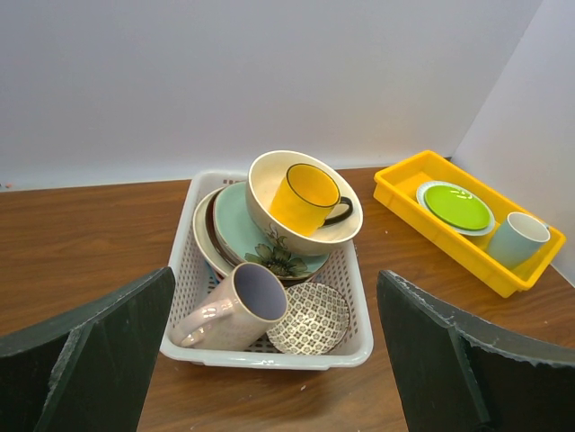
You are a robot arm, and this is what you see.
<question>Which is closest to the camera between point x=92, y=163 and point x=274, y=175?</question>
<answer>point x=274, y=175</answer>
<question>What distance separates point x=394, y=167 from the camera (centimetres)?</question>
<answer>82.6 cm</answer>
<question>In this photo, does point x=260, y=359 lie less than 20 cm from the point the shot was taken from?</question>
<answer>no</answer>
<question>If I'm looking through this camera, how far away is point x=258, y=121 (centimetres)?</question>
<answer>75.4 cm</answer>
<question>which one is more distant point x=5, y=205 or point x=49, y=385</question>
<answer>point x=5, y=205</answer>
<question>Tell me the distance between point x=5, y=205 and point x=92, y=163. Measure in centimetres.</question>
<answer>16.0 cm</answer>
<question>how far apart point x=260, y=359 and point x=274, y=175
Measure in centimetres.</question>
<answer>28.0 cm</answer>
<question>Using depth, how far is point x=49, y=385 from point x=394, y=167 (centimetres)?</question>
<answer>82.3 cm</answer>
